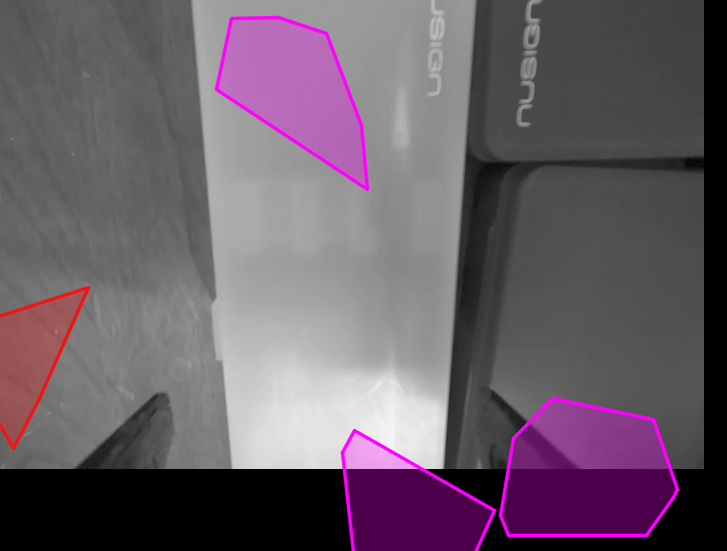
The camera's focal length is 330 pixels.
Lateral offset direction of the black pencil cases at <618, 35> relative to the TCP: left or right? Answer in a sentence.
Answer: The black pencil cases at <618, 35> lie to the gripper's right.
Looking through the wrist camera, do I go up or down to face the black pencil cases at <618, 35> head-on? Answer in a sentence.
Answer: In my own camera frame, to point at the black pencil cases at <618, 35> I have to go up.
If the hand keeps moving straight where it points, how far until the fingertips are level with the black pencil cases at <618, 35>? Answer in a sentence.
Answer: The approach-axis offset between the TCP and the black pencil cases at <618, 35> is 3 cm.
